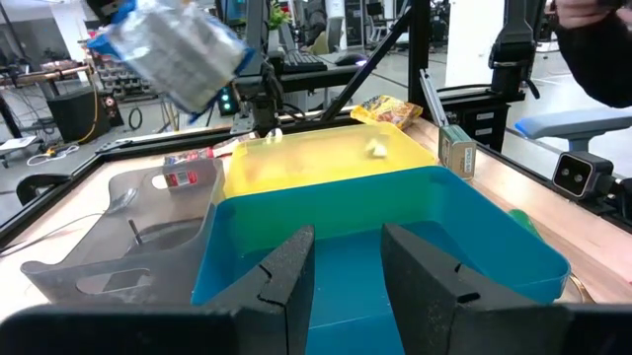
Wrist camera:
[INFO] larger camera distance the teal bin located at (396,213) or the spot at (488,183): spot at (488,183)
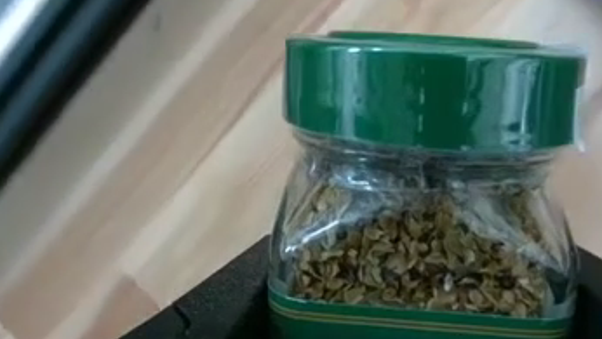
[INFO] larger camera distance the green lid located at (432,91) or the spot at (169,211): spot at (169,211)
